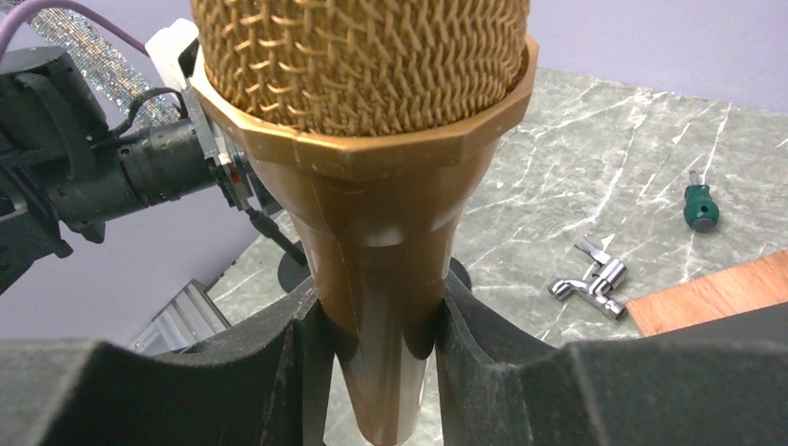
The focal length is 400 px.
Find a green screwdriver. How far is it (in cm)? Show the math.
Pixel: (702, 211)
Edges: (701, 183), (701, 231)
Size in the image = 231 − 183 = 48 px
True size ≈ 6.0 cm
Depth = focal length × true size / size in the image = 400 × 6.0 / 48 = 50.0 cm
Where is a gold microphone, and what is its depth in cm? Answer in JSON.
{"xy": [365, 93], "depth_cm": 5.3}
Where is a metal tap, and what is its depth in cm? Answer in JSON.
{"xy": [609, 273], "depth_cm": 47.1}
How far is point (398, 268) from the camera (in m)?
0.082
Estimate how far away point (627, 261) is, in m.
0.495
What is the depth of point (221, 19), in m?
0.054
